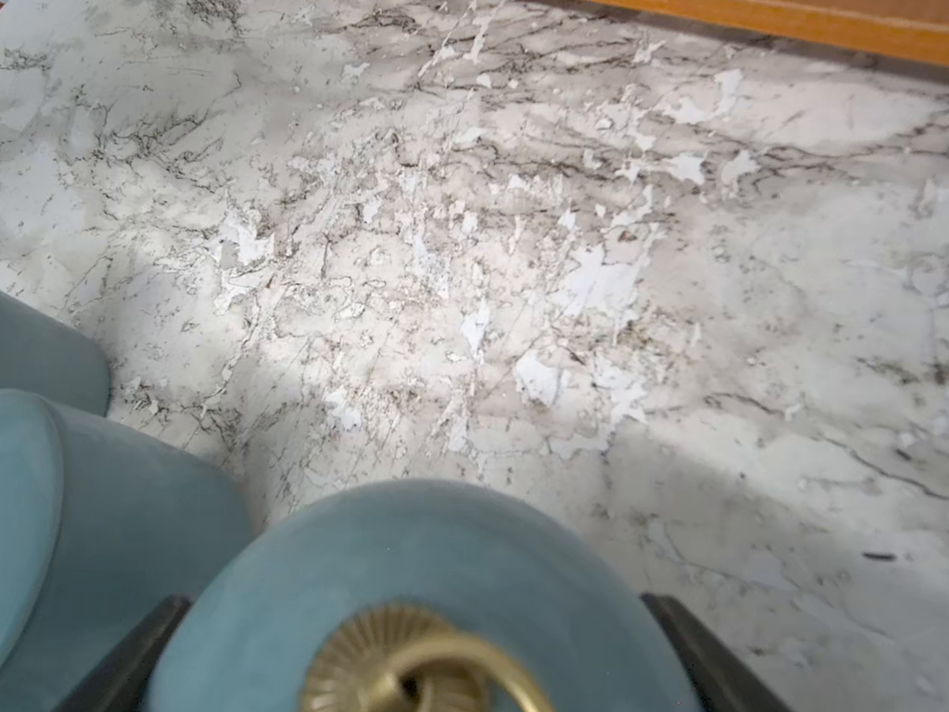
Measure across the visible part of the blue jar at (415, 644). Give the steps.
Physical span ~ 6.8 cm
Edges: (168, 644), (668, 644)
Apparent span = 668 - 168 = 500 px
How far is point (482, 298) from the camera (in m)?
0.185
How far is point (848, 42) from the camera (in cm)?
15.1
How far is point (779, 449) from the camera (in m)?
0.135
